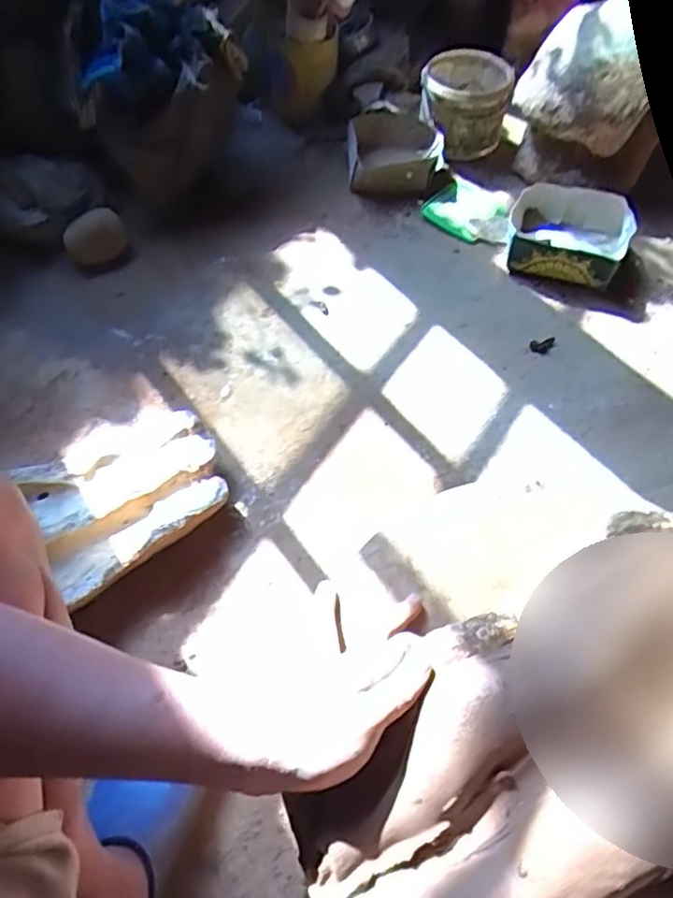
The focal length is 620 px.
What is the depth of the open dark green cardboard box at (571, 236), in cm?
110.2
